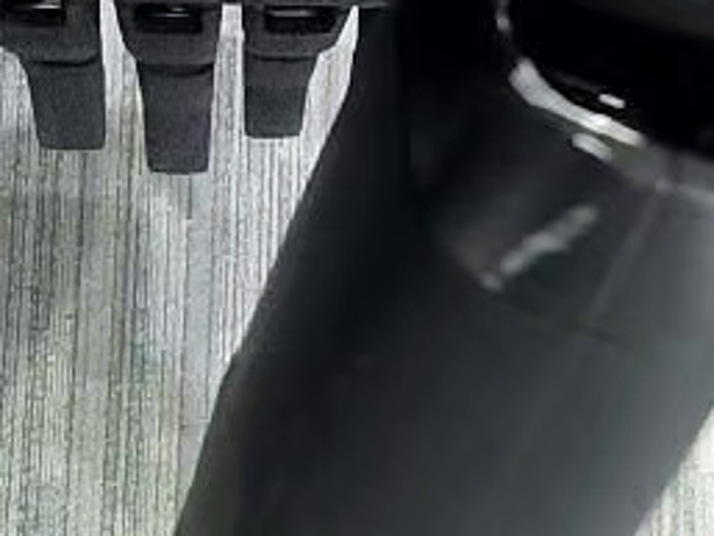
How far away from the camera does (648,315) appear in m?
0.065

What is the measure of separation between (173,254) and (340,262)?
60.8 cm

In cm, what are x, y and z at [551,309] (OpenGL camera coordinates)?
(1.4, -0.3, -6.5)

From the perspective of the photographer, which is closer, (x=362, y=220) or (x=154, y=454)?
(x=362, y=220)

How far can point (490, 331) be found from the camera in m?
0.067

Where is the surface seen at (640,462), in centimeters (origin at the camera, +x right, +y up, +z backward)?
(2.3, -1.5, -7.3)

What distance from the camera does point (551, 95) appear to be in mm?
60

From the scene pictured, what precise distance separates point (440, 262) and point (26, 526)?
64.2 cm

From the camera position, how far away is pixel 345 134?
0.071 meters

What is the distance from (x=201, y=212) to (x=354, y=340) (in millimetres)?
613

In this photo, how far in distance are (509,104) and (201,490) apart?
56 millimetres

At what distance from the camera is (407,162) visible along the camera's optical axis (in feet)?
0.214

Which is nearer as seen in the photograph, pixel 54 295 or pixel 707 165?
pixel 707 165

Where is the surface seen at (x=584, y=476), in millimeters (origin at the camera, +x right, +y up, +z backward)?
(18, -16, -73)

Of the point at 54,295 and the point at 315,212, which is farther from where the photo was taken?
the point at 54,295

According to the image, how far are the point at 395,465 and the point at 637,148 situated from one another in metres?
0.033

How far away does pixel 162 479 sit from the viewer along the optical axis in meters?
0.673

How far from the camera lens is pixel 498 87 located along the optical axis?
0.199 feet

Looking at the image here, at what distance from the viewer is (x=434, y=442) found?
0.072 metres

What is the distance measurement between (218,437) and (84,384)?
584mm

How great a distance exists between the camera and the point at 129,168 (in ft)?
2.095
